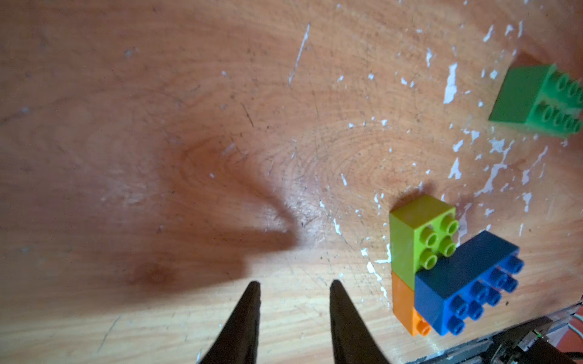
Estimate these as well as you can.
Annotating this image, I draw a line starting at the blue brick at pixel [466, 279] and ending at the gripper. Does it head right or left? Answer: left
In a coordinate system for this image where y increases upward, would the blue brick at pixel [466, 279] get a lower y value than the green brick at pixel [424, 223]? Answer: yes
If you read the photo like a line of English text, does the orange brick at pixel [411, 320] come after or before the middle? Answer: after
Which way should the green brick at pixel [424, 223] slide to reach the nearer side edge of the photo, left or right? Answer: right
